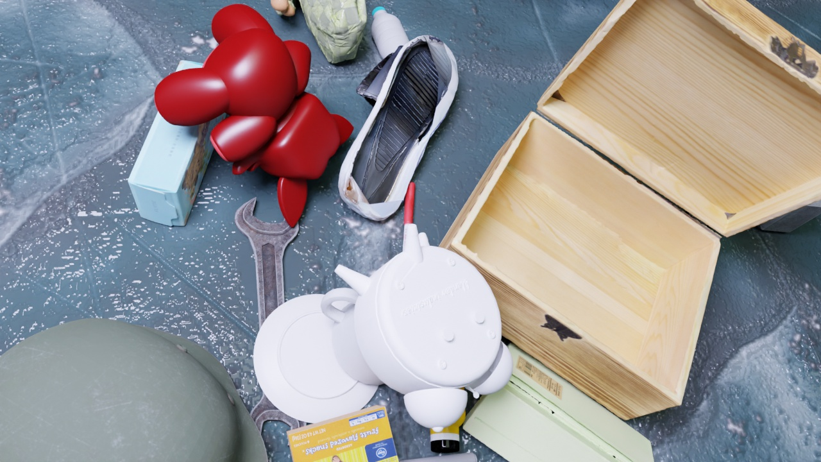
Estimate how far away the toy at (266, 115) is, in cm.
62.9
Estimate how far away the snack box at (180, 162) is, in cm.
65.2
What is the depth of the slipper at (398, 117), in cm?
72.4
